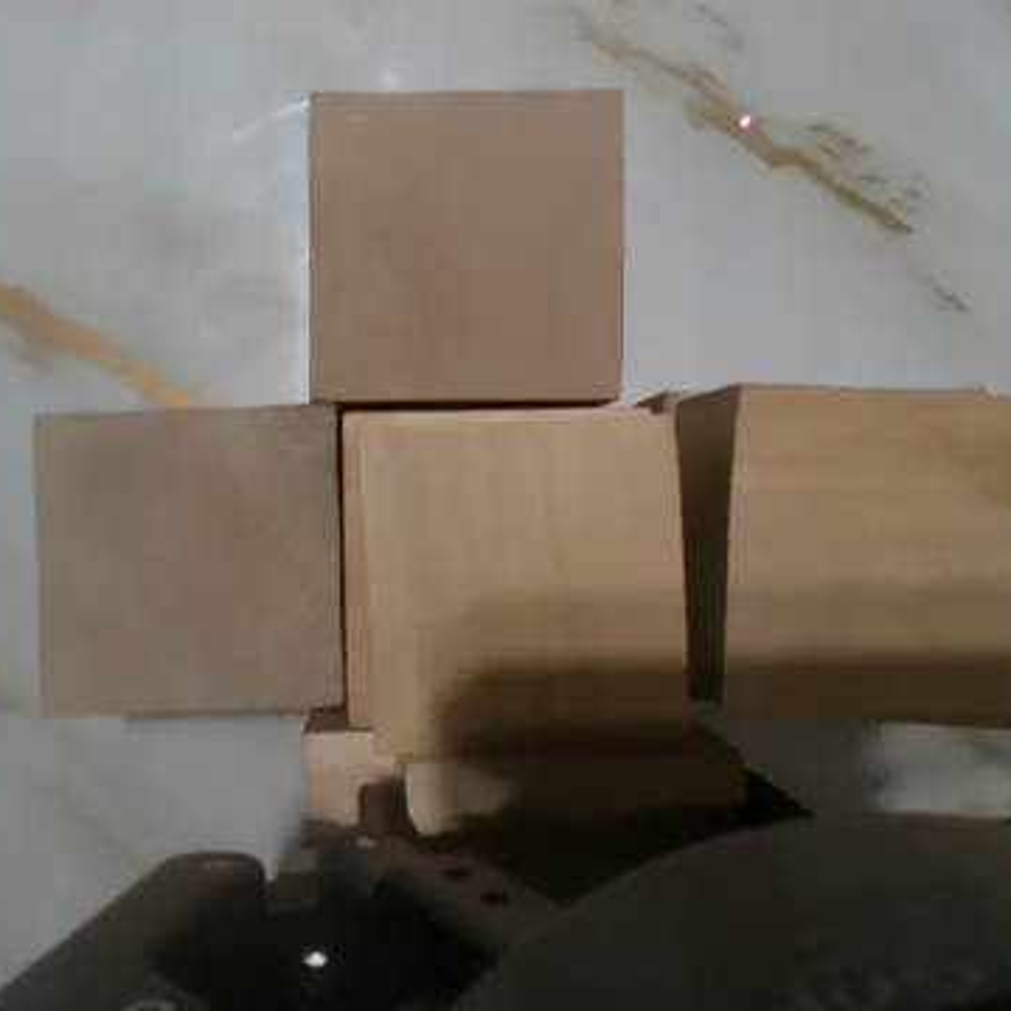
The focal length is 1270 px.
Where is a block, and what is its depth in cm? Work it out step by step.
Location: (464, 178)
Opposite edges: (313, 247), (622, 247)
Span in pixels = 622 − 313 = 309 px
Real span ≈ 5.8 cm
Depth = focal length × real span / span in pixels = 1270 × 5.8 / 309 = 23.8 cm
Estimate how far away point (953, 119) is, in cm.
29.4
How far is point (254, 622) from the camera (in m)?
0.239
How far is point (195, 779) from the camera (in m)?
0.301
